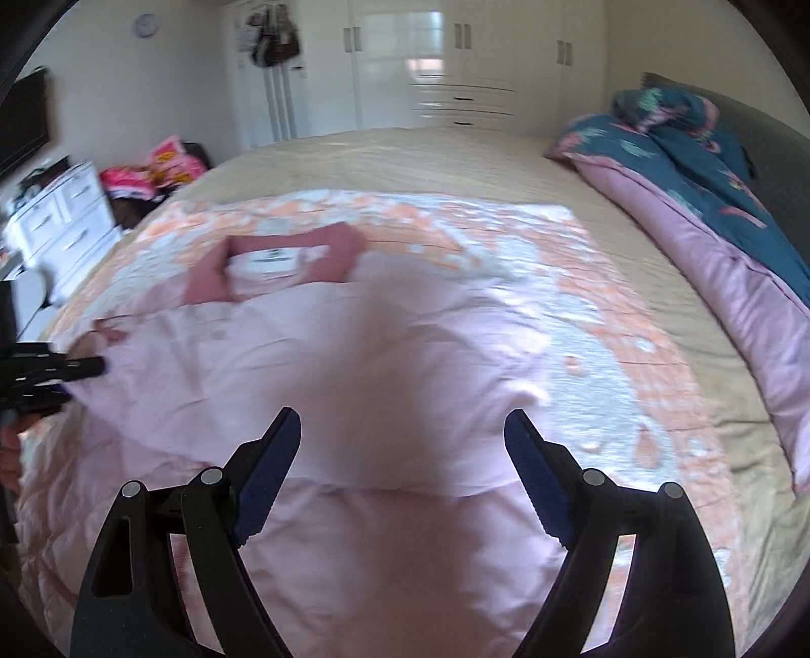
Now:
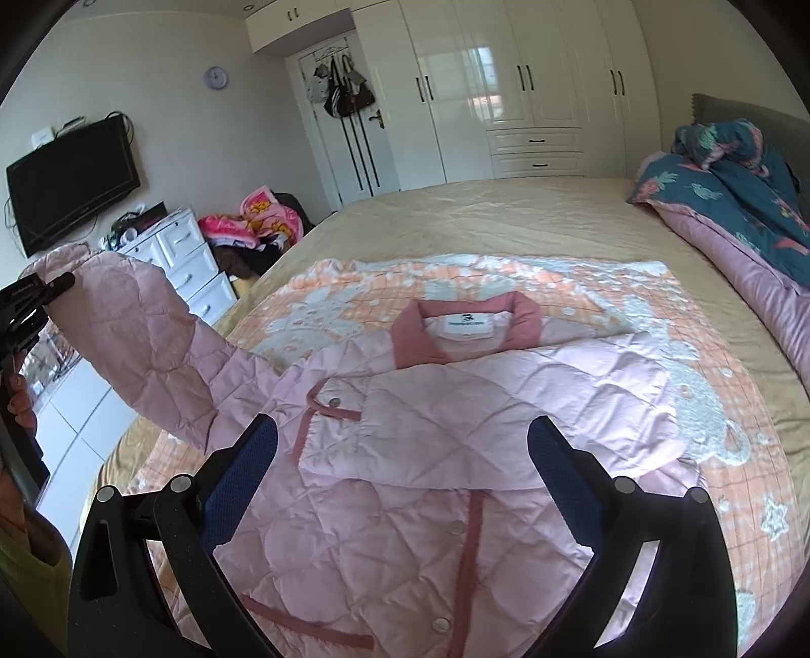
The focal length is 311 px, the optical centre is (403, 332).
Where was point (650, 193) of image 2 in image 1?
[569, 146]
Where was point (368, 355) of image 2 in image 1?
[164, 298]
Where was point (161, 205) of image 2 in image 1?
[65, 159]
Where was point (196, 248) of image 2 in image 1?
[93, 202]
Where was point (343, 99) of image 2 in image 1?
[270, 48]
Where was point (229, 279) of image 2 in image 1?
[124, 232]
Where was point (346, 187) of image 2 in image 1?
[260, 137]
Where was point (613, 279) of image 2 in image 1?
[493, 218]
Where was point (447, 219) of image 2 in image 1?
[327, 160]
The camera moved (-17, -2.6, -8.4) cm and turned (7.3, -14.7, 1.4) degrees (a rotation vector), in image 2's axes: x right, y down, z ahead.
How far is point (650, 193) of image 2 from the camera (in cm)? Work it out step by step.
Match in image 1: (569, 146)
Lens distortion: too large to triangulate
Estimated depth ≈ 74.6 cm
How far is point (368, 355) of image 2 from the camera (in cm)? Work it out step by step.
Match in image 1: (164, 298)
Lens distortion: too large to triangulate
Estimated depth ≈ 47.3 cm
